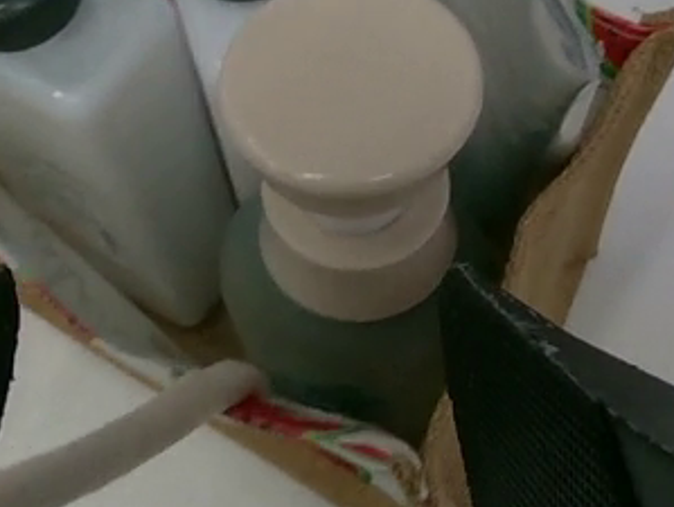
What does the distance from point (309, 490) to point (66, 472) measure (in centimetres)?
17.9

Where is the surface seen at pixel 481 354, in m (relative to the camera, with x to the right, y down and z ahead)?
(0.021, 0.014, 0.133)

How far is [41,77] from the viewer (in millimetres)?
214

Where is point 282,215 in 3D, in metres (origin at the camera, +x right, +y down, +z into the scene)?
(-0.012, -0.008, 0.190)

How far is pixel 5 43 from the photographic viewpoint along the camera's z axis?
0.21 m

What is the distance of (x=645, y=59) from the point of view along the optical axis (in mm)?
220

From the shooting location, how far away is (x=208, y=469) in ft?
1.10

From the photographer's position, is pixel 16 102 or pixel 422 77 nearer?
pixel 422 77

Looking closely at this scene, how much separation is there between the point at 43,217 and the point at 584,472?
24.0 centimetres

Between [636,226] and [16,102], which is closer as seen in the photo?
[16,102]

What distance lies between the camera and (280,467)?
0.33 meters

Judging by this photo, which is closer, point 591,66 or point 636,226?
point 591,66

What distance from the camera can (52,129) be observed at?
22.5 centimetres

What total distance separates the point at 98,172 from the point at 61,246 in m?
0.07

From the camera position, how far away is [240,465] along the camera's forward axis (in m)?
0.34

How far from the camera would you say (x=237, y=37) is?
6.41 inches

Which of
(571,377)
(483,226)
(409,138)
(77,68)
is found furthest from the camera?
(483,226)

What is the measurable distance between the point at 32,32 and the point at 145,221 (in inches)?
2.91

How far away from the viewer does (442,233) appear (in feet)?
0.65

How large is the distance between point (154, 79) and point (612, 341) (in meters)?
0.21

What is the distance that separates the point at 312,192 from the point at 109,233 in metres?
0.15

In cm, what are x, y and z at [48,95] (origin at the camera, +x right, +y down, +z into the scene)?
(-7.3, -4.0, 21.4)

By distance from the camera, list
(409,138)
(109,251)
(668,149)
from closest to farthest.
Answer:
(409,138), (109,251), (668,149)
